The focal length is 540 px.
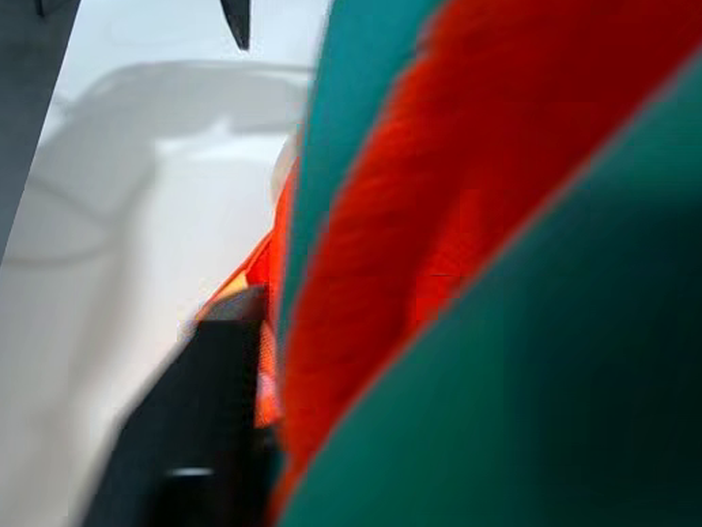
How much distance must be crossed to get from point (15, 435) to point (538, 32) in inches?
9.59

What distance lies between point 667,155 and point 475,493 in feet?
0.133

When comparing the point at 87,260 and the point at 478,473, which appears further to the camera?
the point at 87,260

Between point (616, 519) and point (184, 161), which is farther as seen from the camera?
point (184, 161)

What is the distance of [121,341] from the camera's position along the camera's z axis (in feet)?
0.812

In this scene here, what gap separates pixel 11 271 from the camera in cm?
26.6

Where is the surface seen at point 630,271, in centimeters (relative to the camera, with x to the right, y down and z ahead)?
(2.9, 0.1, 5.8)

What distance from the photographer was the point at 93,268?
27.2 cm

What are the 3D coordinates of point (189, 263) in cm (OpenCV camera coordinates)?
(-8.4, 0.0, 27.8)

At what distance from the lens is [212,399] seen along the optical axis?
66 mm

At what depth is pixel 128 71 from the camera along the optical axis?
38.3 cm

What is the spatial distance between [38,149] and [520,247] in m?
0.343

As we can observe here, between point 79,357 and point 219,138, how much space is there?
16.4cm

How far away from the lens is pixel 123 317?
25.5 cm

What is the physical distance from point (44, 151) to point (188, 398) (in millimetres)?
318

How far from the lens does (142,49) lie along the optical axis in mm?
401

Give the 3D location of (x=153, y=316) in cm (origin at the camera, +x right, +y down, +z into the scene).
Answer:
(-9.5, 2.6, 25.7)

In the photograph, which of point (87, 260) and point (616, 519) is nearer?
point (616, 519)

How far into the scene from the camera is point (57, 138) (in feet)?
1.085

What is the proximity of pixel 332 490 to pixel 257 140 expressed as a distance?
30.3cm

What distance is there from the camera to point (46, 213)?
291mm
